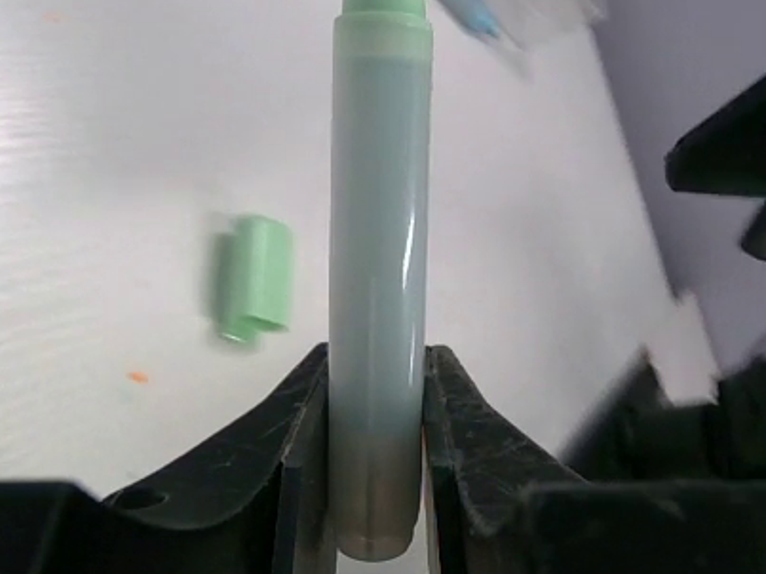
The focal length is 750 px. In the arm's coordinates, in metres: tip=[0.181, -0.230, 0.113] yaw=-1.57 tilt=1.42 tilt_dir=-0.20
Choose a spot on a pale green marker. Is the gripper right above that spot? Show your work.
Pale green marker: pixel (383, 33)
Spot straight below the gripper: (83, 432)
Gap right in the image ~ -0.051 m (as if seen from straight overhead; perspective puts the point's pixel right of the landing spot)
Gap up in the image ~ 0.024 m
Image right, in the arm's axes = (cos(yaw), sin(yaw)) = (cos(-1.57), sin(-1.57)) = (0.001, -1.000)
Image up, in the arm's axes = (-sin(yaw), cos(yaw)) = (1.000, 0.001)
Move = gap right * image right + gap up * image up = -0.051 * (0.001, -1.000) + 0.024 * (1.000, 0.001) = (0.024, 0.051) m
Goal = tip + move = (0.181, -0.230) + (0.024, 0.051) = (0.205, -0.179) m
Distance to move = sqrt(0.024**2 + 0.051**2) = 0.056 m
Lined up (within 0.02 m)? 0.056 >= 0.02, so no
